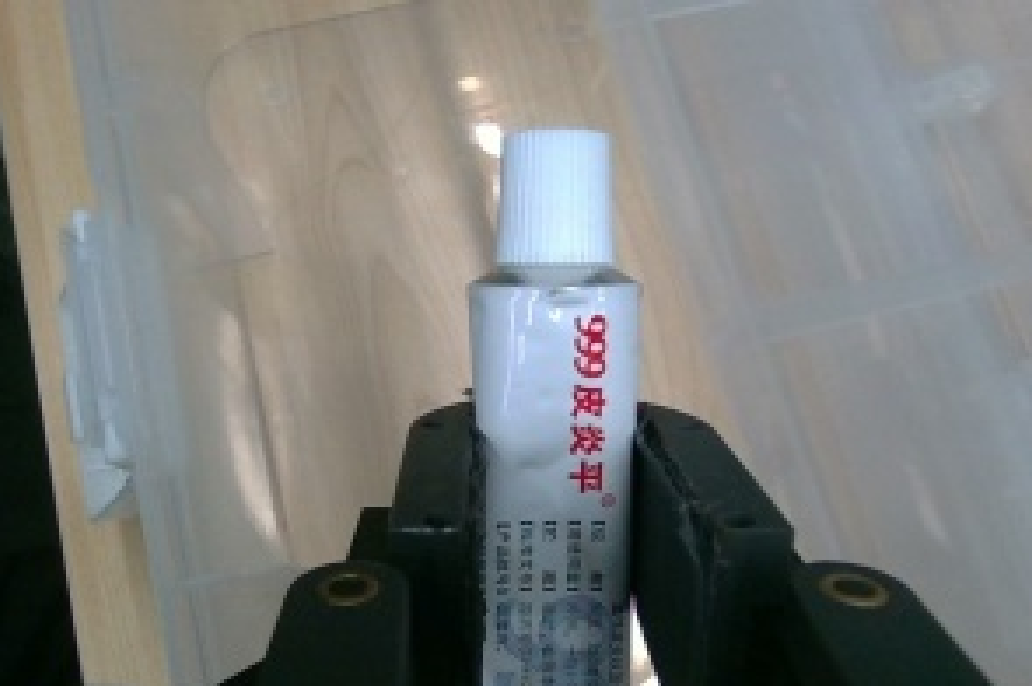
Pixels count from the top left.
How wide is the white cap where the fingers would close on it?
14 millimetres.
